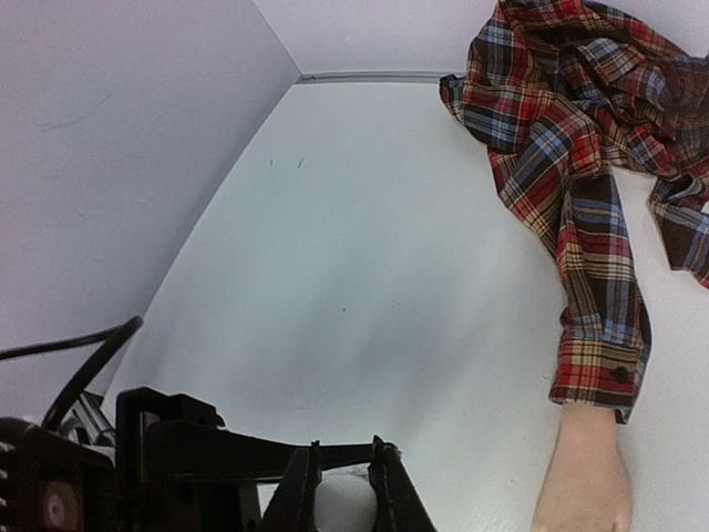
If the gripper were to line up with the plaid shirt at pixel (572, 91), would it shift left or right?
right
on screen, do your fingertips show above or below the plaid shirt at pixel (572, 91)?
below
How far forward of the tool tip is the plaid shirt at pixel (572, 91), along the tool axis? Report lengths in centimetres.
34.5 centimetres
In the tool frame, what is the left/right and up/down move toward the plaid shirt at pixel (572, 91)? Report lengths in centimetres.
right by 25.8 centimetres / up by 11.0 centimetres
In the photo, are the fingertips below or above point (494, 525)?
above
